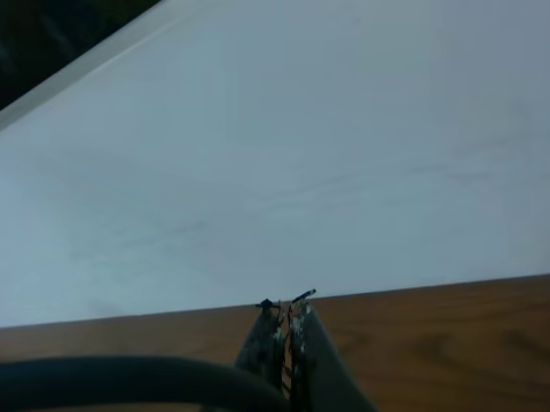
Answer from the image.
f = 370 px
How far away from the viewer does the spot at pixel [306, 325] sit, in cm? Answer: About 8.4 centimeters
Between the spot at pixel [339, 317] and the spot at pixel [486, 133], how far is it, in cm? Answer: About 25.3 centimeters
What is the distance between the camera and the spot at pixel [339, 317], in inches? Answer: About 17.3 inches
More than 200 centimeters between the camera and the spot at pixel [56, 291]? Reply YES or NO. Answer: NO
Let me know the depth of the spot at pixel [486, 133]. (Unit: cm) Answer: About 31.3 centimeters
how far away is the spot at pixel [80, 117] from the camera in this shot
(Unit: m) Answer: About 0.449 meters
